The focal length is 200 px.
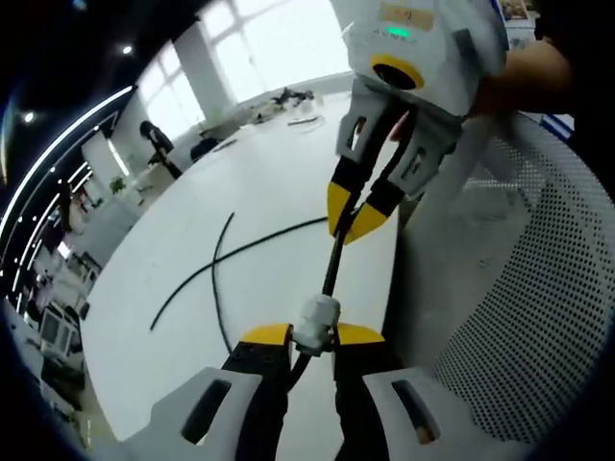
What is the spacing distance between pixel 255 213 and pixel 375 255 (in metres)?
0.290

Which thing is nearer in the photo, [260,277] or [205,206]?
[260,277]

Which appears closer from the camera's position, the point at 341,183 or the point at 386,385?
the point at 386,385

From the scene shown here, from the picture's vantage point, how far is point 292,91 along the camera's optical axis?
1.459m

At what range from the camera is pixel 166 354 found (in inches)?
9.78

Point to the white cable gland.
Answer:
(315, 319)

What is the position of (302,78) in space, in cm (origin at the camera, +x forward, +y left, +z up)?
(179.5, 9.4, 171.7)

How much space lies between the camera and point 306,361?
3.95 inches

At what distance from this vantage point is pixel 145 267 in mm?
461

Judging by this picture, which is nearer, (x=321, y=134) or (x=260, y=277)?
(x=260, y=277)

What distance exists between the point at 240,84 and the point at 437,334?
2.897 m

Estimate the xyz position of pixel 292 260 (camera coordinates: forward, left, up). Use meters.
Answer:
(0.329, 0.029, -0.047)

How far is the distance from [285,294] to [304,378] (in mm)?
127

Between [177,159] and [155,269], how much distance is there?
1.253 m

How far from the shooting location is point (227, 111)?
2.280 metres

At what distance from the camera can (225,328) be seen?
0.269m

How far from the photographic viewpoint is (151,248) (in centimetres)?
52.4

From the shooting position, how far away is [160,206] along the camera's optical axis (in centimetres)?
78.0
